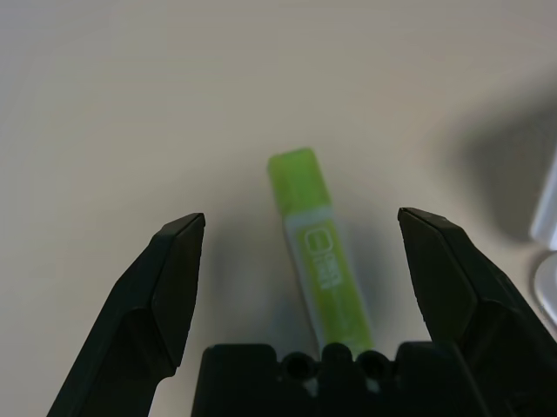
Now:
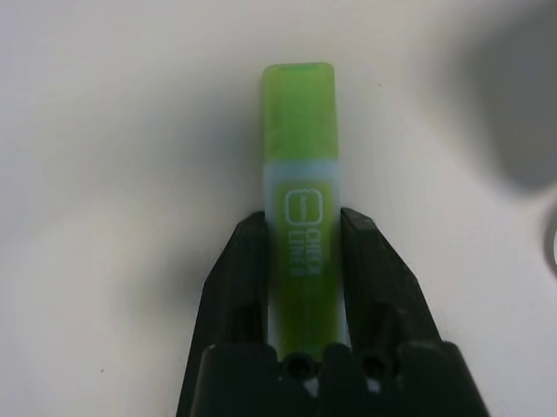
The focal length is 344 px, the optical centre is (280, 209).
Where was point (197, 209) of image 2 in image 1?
[269, 235]
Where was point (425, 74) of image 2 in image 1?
[430, 162]
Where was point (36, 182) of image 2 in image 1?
[164, 207]
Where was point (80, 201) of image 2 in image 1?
hidden
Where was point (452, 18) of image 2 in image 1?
[450, 129]
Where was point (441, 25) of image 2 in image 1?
[442, 133]
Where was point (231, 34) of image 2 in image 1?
[302, 127]
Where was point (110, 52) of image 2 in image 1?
[224, 131]
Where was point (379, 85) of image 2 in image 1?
[399, 166]
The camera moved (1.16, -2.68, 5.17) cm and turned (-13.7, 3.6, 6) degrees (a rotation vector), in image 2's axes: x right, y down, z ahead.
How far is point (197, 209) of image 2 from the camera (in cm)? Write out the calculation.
Match in image 1: (269, 235)
Lens distortion: small
Corrected for the turn = (269, 235) rotated by (13.7, -3.6, -6) degrees = (245, 154)
Parallax in y = 154 − 209 = -55 px
Pixels from centre = 154 − 209 = -55 px
Depth = (focal length × move down − pixels from centre × move ahead) / parallax = (344 × (-2.68) − (-55) × 5.17) / (-55) = (-921.92 − (-284.35)) / (-55) = -637.57 / (-55) = 11.6 cm
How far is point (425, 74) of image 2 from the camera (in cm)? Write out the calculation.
Match in image 1: (430, 162)
Lens distortion: small
Corrected for the turn = (430, 162) rotated by (13.7, -3.6, -6) degrees = (404, 61)
Parallax in x = 404 − 425 = -21 px
Pixels from centre = 404 − 280 = 124 px
Depth = (focal length × move right − pixels from centre × move ahead) / parallax = (344 × 1.16 − 124 × 5.17) / (-21) = (399.04 − 641.08) / (-21) = -242.04 / (-21) = 11.5 cm
